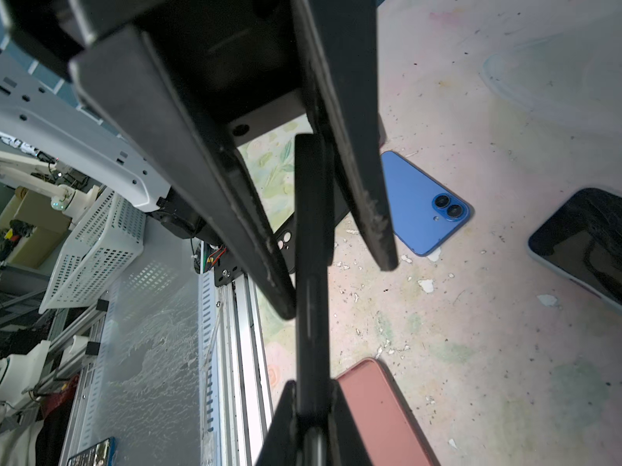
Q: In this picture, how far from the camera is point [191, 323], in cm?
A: Looks like 46.9 cm.
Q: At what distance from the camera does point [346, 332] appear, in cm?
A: Its depth is about 30.5 cm.
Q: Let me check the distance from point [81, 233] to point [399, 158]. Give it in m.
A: It's about 0.987 m.
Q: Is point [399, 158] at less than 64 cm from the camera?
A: Yes.
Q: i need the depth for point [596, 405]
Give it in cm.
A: Roughly 18.3 cm.
